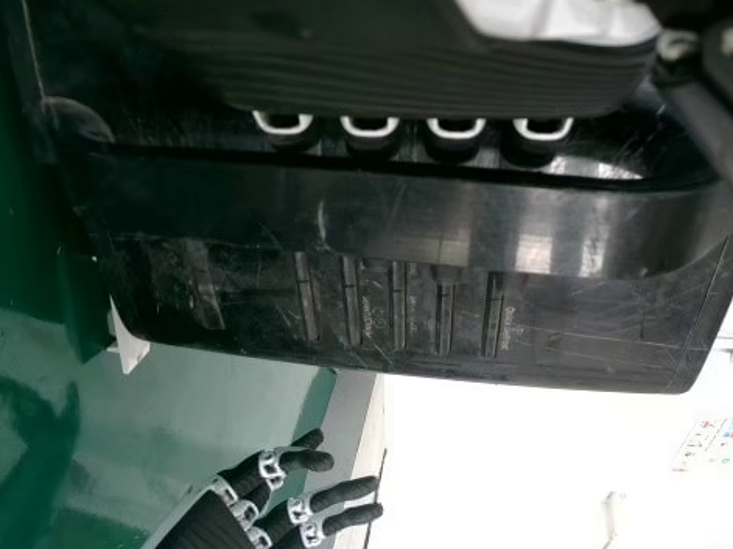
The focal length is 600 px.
Q: I need to know which is nearer the camera, pixel 701,458 or pixel 582,344.
A: pixel 582,344
Q: Tell me the distance from the viewpoint to pixel 427,333. Measure in centimeters.
A: 22
Q: Quick one: pixel 125,332 or pixel 313,336, which is farther out from the camera?
A: pixel 125,332
Q: Estimate depth: pixel 5,223. Measure in centimeters.
A: 21
Q: Please tell me the depth of pixel 699,344 as seen from the camera. Measure in centimeters.
A: 20
Q: Say how far pixel 427,333 is from pixel 701,458. Measure in centimeters.
A: 72
Q: Based on this photo, what's the distance between pixel 5,223 and pixel 313,336 in centimeters?
A: 13
